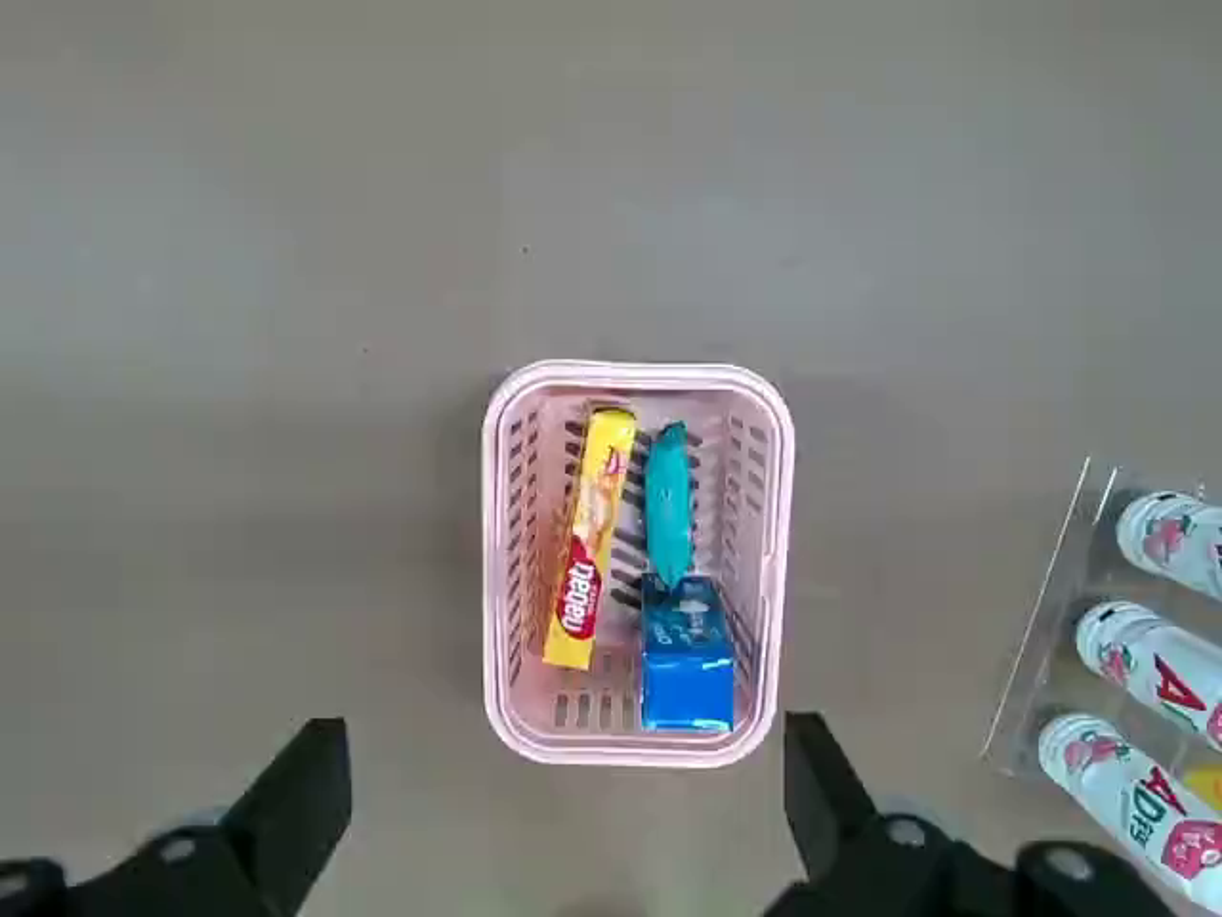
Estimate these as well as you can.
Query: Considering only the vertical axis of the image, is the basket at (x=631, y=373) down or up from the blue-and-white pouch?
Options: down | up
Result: up
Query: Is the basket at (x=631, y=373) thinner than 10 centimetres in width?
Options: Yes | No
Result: No
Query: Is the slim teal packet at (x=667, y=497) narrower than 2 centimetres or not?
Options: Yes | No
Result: No
